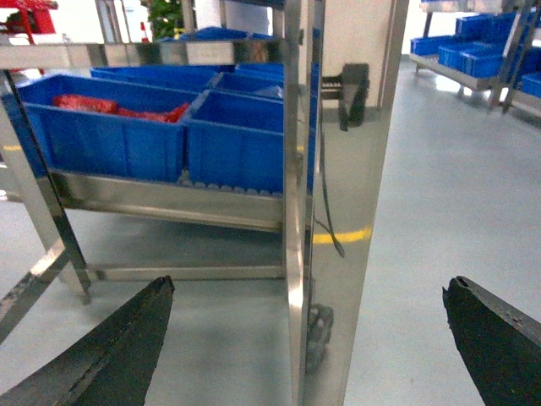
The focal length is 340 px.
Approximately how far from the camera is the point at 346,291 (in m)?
0.230

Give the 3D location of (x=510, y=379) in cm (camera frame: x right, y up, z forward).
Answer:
(5.2, -3.8, 7.5)

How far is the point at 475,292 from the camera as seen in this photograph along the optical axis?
0.284 feet

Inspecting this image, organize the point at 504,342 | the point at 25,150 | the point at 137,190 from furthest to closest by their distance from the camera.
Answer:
the point at 137,190 → the point at 25,150 → the point at 504,342

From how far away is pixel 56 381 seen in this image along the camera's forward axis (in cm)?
6.3

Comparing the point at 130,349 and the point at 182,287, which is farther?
the point at 182,287

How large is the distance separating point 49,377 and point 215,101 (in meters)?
1.134

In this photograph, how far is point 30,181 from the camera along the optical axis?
0.733 meters

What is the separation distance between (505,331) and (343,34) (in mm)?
130

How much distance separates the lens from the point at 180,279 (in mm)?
1005

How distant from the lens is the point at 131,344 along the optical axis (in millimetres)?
80

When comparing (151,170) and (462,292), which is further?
(151,170)

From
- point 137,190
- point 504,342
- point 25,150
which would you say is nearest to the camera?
point 504,342

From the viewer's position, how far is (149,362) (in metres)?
0.088

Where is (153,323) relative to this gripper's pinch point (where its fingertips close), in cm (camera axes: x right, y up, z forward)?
(-4.2, -0.8, -1.2)

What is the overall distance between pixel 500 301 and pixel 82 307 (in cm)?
105.0

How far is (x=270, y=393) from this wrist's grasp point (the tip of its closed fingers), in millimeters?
720

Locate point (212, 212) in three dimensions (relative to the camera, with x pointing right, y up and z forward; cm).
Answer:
(-17.4, -0.9, 91.8)

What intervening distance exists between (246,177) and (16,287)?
576 millimetres

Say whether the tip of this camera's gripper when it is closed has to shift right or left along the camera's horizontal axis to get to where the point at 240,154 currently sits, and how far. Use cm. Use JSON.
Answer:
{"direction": "left", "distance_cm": 10.4}

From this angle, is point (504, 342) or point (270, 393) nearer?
point (504, 342)

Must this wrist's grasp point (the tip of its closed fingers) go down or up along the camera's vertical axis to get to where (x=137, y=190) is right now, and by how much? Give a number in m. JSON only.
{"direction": "up", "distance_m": 0.072}

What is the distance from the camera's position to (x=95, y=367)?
0.068 m

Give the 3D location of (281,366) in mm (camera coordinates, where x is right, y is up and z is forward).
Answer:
(10, -361, 772)

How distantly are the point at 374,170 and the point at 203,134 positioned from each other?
719 millimetres

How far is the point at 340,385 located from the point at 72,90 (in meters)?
1.199

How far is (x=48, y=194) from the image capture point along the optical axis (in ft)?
2.524
